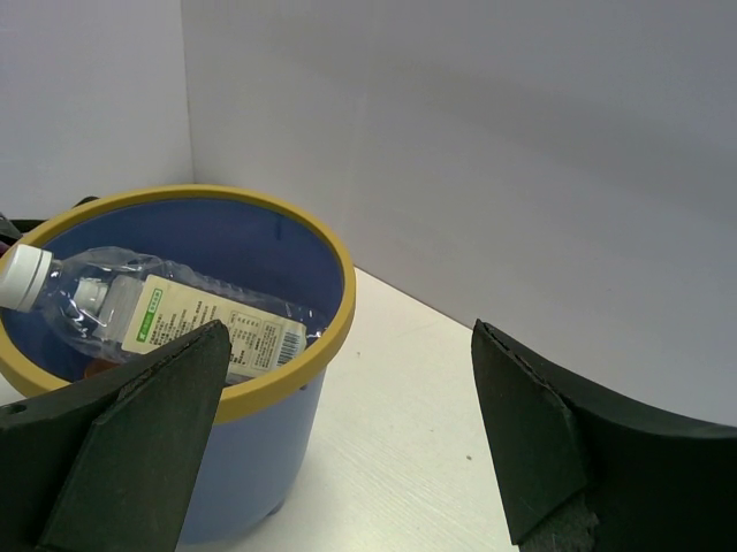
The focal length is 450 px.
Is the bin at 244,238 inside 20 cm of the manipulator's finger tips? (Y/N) N
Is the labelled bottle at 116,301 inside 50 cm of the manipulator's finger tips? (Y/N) Y
